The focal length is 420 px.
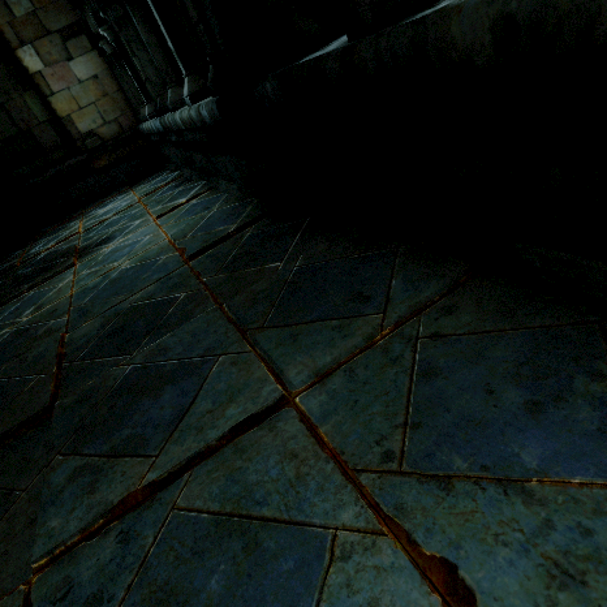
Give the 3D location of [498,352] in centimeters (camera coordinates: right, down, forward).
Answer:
(59, 15, 128)

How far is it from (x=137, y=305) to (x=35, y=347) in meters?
0.85

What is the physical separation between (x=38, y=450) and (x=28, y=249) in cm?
596

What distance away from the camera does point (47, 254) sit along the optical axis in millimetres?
5708

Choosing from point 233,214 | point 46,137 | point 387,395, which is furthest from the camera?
point 46,137

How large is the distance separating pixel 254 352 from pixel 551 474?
112 centimetres

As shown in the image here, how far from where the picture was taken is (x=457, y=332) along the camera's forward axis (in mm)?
1411

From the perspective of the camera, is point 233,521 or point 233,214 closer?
point 233,521

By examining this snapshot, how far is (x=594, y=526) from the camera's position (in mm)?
827

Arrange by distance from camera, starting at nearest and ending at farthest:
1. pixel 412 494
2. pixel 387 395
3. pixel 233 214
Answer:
pixel 412 494, pixel 387 395, pixel 233 214

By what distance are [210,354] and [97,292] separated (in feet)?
6.67

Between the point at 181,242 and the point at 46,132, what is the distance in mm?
6295

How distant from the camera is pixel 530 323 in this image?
1323mm

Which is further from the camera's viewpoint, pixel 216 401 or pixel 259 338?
pixel 259 338

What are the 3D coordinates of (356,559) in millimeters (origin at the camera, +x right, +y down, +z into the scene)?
(119, 586, 937)

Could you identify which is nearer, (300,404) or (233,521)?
(233,521)

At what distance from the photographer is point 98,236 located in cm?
530

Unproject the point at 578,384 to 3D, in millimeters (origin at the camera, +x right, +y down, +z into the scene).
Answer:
(705, 211, 1091)

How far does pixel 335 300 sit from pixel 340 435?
71 centimetres

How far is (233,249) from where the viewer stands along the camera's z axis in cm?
292

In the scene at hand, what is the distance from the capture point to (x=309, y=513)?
1.07 metres

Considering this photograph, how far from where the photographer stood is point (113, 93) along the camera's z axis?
25.5 feet

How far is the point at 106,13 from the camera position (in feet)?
16.3
